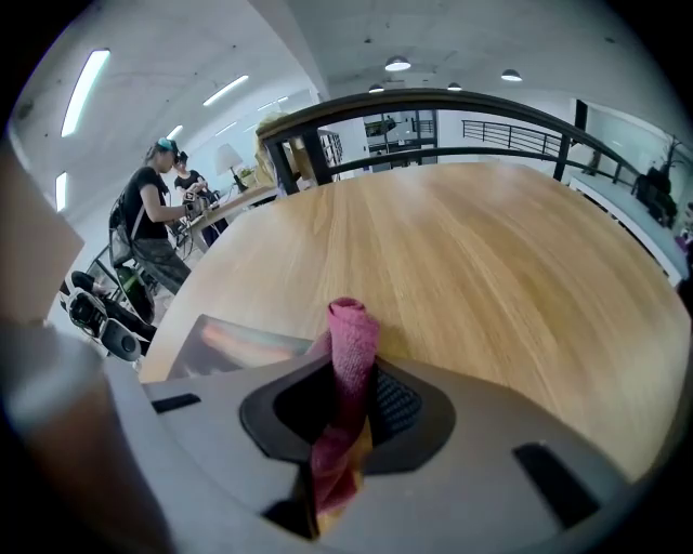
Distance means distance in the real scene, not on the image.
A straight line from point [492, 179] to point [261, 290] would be 59.1 cm long.
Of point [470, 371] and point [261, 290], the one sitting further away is point [261, 290].
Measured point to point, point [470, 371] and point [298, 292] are 19.5 cm apart.
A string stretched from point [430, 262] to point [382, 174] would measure 39.9 cm.
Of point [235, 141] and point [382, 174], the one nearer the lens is point [382, 174].
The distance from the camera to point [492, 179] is 32.5 cm.
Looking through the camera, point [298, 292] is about 19.7 cm away.
